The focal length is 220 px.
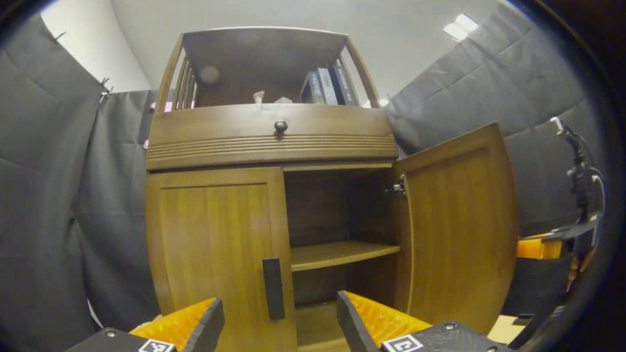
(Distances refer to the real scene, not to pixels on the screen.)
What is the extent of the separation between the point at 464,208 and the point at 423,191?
113mm

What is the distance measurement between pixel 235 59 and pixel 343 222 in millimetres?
898

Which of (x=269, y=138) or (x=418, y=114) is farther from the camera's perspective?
(x=418, y=114)

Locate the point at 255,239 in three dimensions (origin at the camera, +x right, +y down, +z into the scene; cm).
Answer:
(-11.3, 14.7, 41.5)

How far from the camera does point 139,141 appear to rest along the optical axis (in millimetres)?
918

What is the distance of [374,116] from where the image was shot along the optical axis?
570 mm

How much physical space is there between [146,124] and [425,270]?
4.786ft

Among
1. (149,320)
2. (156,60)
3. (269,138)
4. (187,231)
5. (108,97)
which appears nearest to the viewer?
(187,231)

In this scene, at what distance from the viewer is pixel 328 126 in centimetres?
51.9

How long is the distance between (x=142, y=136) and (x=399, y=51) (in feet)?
8.63

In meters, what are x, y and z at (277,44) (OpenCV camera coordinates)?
(-0.119, -0.624, 0.759)

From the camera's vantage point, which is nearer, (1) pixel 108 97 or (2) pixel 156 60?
(1) pixel 108 97

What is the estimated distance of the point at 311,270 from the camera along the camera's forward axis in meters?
0.74

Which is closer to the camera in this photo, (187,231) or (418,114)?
(187,231)

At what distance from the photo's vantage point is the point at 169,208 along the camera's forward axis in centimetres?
36.7

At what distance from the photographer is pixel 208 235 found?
384 mm

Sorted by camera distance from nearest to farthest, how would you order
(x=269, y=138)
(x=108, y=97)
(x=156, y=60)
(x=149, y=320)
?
(x=269, y=138) → (x=149, y=320) → (x=108, y=97) → (x=156, y=60)

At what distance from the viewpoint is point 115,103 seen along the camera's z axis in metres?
0.89

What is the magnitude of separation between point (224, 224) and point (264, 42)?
2.678 feet

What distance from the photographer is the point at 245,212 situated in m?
0.42

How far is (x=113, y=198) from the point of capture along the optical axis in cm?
73.2

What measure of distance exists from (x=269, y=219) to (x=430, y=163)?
1.201 ft

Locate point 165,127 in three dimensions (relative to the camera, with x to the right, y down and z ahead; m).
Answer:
(-0.333, -0.135, 0.410)
